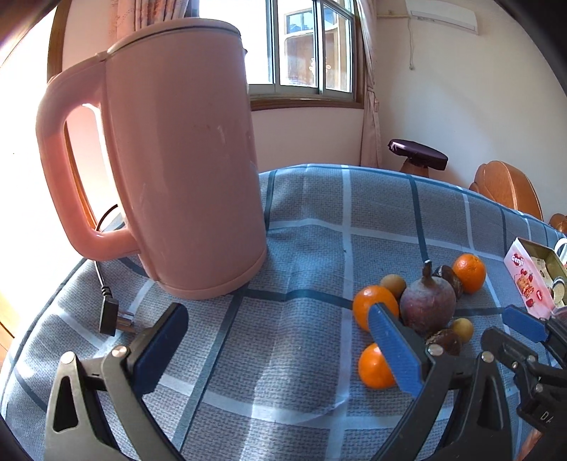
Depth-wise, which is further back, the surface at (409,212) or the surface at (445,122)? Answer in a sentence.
The surface at (445,122) is further.
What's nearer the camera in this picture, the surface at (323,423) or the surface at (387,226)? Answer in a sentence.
The surface at (323,423) is in front.
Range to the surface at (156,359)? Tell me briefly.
Maybe 70 mm.
